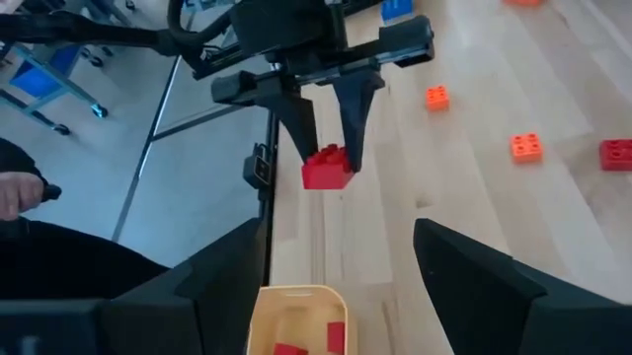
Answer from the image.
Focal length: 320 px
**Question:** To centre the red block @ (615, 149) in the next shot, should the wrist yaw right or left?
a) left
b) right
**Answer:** b)

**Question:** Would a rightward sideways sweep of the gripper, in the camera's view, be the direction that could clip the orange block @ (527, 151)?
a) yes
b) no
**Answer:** a)

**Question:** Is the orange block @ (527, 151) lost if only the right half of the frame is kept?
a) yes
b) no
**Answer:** b)

